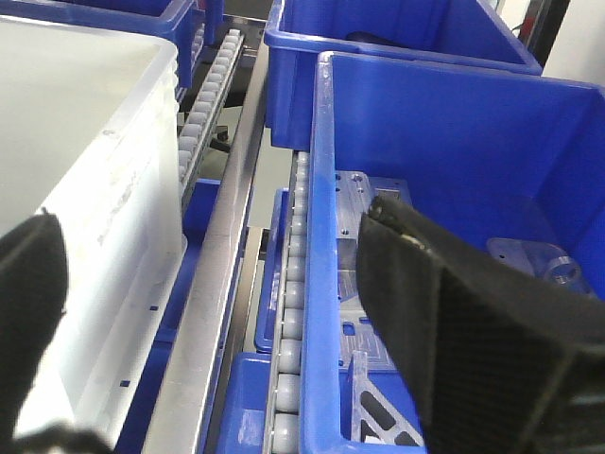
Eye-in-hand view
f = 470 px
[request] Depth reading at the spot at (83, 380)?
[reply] around 30.4 centimetres
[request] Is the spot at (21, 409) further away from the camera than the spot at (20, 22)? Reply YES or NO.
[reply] NO
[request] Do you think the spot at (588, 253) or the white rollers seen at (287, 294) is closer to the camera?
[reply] the white rollers seen at (287, 294)
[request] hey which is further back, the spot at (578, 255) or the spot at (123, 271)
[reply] the spot at (578, 255)
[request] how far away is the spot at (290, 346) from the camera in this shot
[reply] around 34.6 centimetres
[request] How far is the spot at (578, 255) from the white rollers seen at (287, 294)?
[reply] around 35.3 centimetres
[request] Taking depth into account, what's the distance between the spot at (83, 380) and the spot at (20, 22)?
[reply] around 26.6 centimetres
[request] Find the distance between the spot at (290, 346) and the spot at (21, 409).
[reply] around 25.5 centimetres
